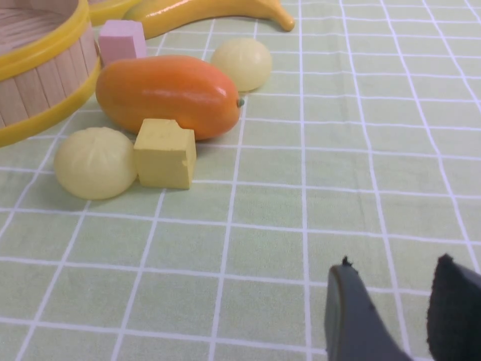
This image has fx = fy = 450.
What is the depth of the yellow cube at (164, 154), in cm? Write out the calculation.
Real size ≈ 4.6 cm
Opposite edges: (163, 187), (167, 119)
Size in pixels = sqrt((167 - 163)^2 + (187 - 119)^2) = 68 px
Distance from the camera = focal length * real size / size in pixels = 450 * 4.6 / 68 = 30.4 cm
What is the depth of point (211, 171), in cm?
31.8
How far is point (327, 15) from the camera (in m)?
0.497
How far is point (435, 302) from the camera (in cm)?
10.7
